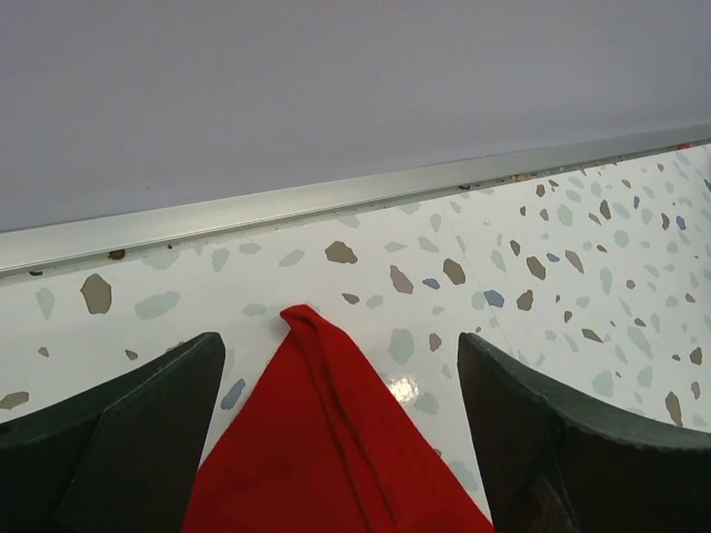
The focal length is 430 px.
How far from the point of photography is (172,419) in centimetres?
10.6

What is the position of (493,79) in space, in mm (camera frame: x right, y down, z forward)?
(93, -135, 304)

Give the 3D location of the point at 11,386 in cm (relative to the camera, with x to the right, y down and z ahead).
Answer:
(-14.7, 4.9, 17.9)

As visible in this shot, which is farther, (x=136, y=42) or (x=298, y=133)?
(x=298, y=133)

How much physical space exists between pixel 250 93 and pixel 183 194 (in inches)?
2.67

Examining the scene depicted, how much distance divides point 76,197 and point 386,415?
19.4cm

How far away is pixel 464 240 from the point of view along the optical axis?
0.298m

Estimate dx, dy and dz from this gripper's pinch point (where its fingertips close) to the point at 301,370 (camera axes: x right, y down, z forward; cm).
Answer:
(-2.3, 2.7, 7.2)

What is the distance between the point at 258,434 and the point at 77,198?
15.0 cm

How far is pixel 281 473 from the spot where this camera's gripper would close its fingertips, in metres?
0.091

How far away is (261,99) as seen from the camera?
9.61 inches

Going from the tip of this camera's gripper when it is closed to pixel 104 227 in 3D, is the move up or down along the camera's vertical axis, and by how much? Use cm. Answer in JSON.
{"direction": "up", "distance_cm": 4.7}

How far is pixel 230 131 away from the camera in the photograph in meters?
0.242

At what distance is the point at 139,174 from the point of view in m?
0.230

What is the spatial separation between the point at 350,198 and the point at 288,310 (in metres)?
0.091

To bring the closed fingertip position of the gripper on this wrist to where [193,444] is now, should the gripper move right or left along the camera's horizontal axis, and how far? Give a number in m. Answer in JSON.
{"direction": "left", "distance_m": 0.039}

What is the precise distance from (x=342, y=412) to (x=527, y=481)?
0.460ft

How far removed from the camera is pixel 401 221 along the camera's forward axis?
0.285 metres

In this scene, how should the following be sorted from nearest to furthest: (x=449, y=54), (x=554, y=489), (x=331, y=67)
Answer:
(x=554, y=489)
(x=331, y=67)
(x=449, y=54)

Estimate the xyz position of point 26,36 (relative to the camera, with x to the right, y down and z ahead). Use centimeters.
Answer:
(-15.4, -10.7, 19.6)

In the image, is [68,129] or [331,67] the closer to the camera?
[68,129]

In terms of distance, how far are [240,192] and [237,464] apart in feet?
0.487

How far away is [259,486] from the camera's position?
194mm

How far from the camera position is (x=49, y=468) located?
64 mm

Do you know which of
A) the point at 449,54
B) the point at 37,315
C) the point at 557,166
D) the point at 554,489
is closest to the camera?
the point at 554,489

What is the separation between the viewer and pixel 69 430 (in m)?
0.070

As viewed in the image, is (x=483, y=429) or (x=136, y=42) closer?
(x=483, y=429)
